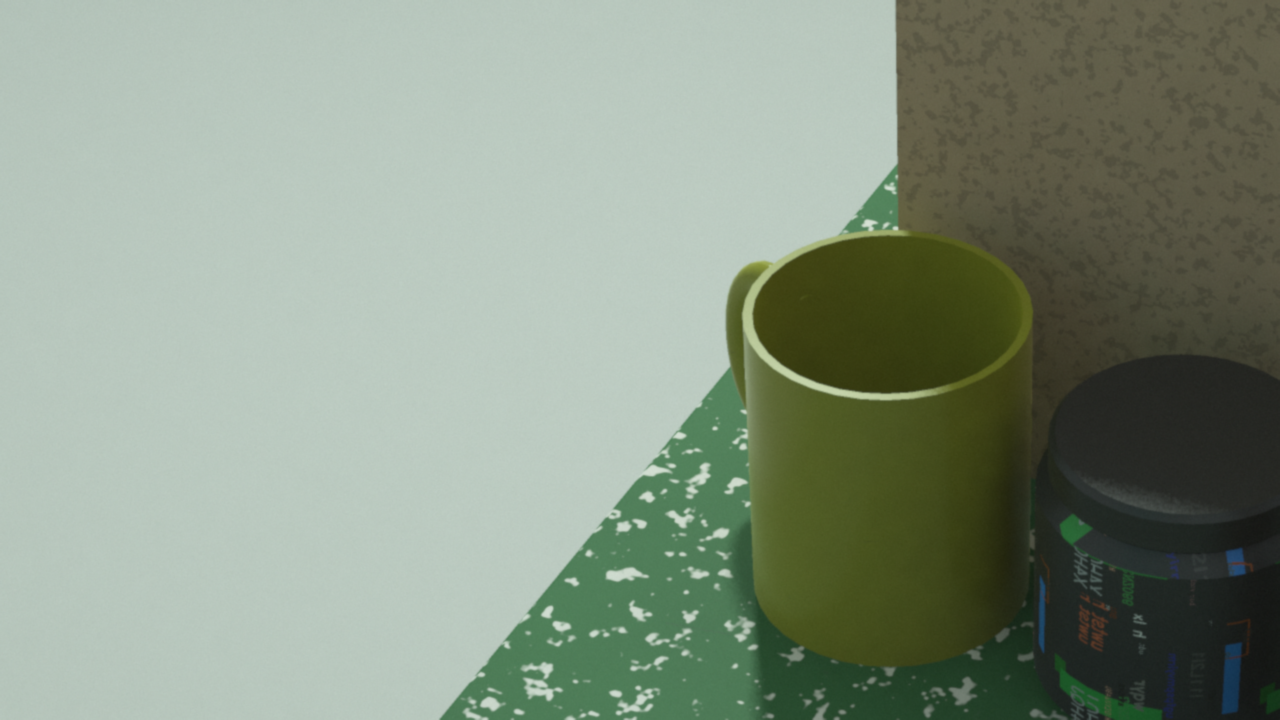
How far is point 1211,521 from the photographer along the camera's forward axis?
1123 millimetres

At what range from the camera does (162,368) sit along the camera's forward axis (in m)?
2.60

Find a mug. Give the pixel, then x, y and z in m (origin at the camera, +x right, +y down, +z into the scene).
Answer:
(886, 476), at (0.075, 0.035, 1.173)

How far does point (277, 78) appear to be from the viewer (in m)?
2.88

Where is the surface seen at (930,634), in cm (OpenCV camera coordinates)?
(9.1, 8.6, 121.2)

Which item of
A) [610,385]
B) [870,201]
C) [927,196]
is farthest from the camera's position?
[610,385]

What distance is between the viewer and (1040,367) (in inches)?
49.73

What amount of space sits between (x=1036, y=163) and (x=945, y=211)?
40 mm

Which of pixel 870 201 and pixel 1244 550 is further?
pixel 870 201

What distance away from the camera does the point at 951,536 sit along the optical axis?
1.19 m

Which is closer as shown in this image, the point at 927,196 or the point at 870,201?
the point at 927,196

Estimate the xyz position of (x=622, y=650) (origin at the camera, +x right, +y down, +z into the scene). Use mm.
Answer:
(-6, 93, 1232)

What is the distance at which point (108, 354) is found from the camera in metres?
2.61

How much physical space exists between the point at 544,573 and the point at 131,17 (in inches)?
30.14

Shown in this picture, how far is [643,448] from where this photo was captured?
2500 mm

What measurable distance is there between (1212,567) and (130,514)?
1.43 metres

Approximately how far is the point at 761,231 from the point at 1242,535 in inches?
61.92

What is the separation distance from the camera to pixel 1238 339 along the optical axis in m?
1.22
